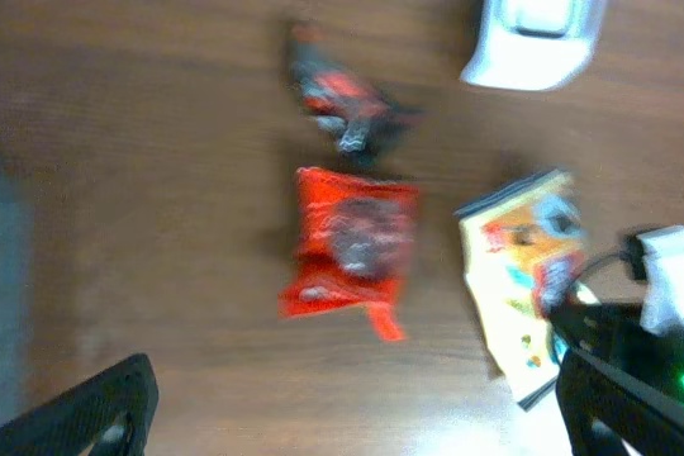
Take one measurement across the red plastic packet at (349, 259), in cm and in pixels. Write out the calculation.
Actual span ≈ 11.2 cm
Edges: (343, 307), (361, 179)
Apparent span = √((361 - 343)² + (307 - 179)²) = 129 px
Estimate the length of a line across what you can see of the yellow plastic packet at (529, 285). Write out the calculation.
Actual span ≈ 21.6 cm
Edges: (509, 185), (551, 386)
Apparent span = √((551 - 509)² + (386 - 185)²) = 205 px
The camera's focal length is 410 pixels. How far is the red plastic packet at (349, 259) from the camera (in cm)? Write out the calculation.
Distance = focal length × actual span / apparent span = 410 × 11.2 / 129 = 35.6 cm
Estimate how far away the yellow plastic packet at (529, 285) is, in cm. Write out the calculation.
Distance = focal length × actual span / apparent span = 410 × 21.6 / 205 = 43.2 cm
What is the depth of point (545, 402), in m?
0.430
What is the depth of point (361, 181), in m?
0.366
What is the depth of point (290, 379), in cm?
38.4
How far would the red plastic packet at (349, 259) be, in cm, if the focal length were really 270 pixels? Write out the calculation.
Distance = focal length × actual span / apparent span = 270 × 11.2 / 129 = 23.4 cm
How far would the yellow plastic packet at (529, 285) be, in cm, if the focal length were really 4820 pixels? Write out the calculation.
Distance = focal length × actual span / apparent span = 4820 × 21.6 / 205 = 507.9 cm
